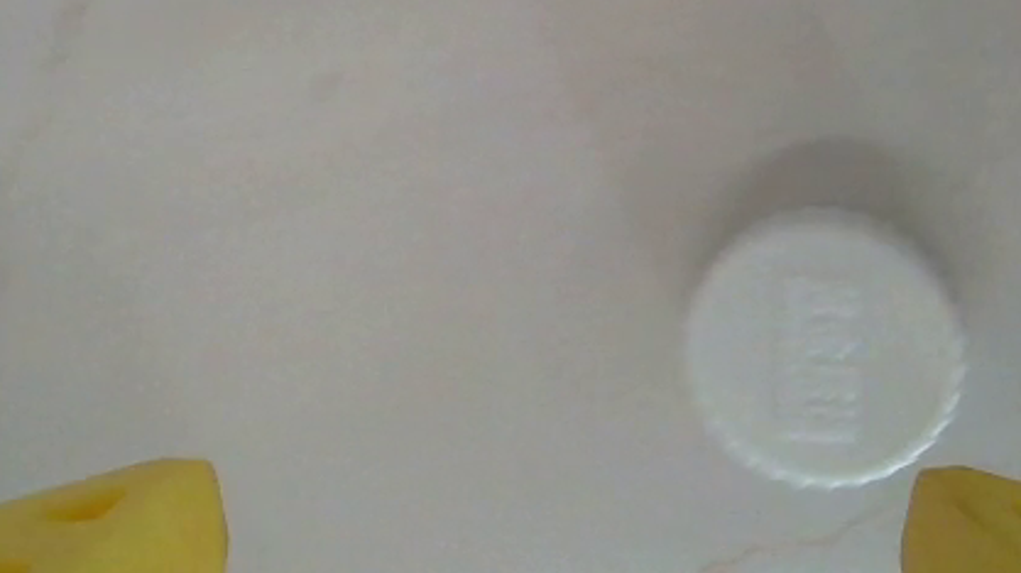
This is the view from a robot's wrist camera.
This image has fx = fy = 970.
### need width of the white cap at <826, 339>
(in cm) Leave out the unit.
4.1

